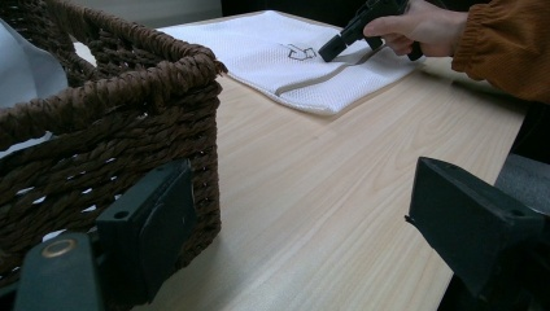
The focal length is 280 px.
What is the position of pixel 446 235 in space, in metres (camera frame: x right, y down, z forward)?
(0.047, 0.022, 0.077)

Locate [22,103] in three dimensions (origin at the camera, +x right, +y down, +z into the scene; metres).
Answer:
(-0.070, -0.015, 0.078)

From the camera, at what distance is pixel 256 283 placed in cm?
17.0

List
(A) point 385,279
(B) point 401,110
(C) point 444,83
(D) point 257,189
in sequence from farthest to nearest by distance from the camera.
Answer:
(C) point 444,83, (B) point 401,110, (D) point 257,189, (A) point 385,279

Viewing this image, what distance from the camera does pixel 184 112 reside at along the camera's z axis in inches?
4.78

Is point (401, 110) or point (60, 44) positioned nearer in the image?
point (60, 44)

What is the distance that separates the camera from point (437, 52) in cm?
39.1

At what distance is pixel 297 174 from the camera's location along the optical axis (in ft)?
0.805

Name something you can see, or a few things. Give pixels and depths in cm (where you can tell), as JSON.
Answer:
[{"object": "white mesh bag", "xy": [273, 52]}, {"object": "crumpled white cloth", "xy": [25, 64], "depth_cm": 18.0}, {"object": "dark wicker basket", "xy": [130, 83], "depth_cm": 9.5}]

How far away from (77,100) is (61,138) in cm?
1.4

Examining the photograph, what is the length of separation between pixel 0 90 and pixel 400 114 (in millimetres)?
353

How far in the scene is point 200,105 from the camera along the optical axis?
0.409ft

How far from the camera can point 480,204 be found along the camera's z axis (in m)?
0.066

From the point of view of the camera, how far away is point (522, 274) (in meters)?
0.062

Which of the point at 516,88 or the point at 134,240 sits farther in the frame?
the point at 516,88

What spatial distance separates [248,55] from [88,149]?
38.1 centimetres

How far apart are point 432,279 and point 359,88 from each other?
255 millimetres

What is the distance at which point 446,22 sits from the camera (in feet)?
1.187
